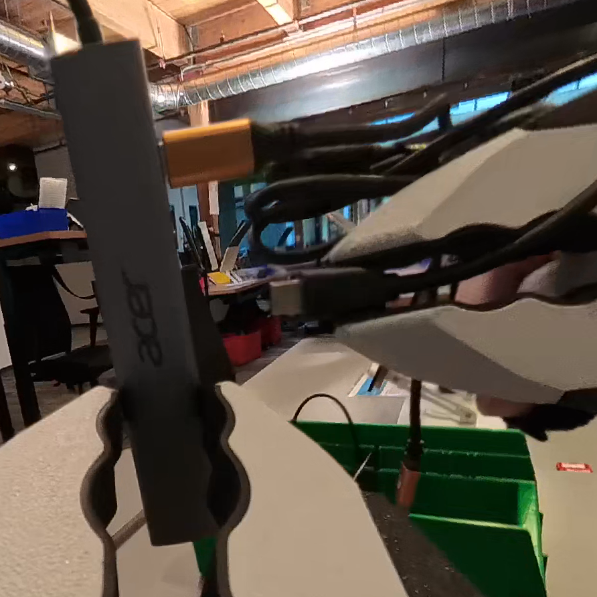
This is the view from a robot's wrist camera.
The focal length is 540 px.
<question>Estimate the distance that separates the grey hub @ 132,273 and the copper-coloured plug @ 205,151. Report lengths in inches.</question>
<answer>1.3 in.</answer>
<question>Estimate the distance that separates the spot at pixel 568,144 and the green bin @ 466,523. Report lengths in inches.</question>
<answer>11.9 in.</answer>
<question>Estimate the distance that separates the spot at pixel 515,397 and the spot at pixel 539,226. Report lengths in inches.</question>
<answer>1.6 in.</answer>
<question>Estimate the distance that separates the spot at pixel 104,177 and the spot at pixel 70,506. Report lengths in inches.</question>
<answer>3.1 in.</answer>
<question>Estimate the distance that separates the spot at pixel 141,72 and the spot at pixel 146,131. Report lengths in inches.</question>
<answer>0.5 in.</answer>
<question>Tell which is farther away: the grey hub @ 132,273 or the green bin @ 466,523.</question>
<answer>The green bin.</answer>
